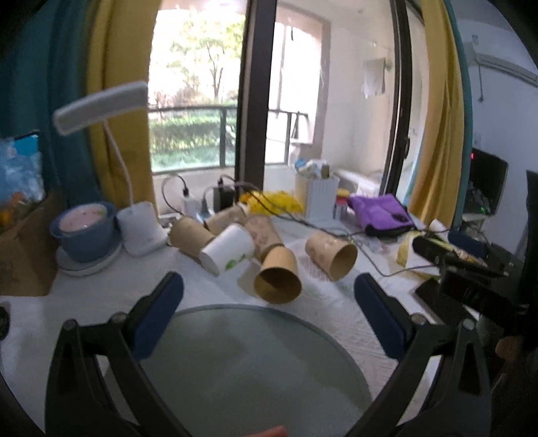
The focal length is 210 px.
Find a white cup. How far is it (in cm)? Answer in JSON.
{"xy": [227, 252], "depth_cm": 33.6}
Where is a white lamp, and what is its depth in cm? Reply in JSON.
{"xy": [138, 229], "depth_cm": 38.1}
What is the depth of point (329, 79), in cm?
192.2
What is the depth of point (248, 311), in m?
0.279
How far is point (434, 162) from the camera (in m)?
0.764
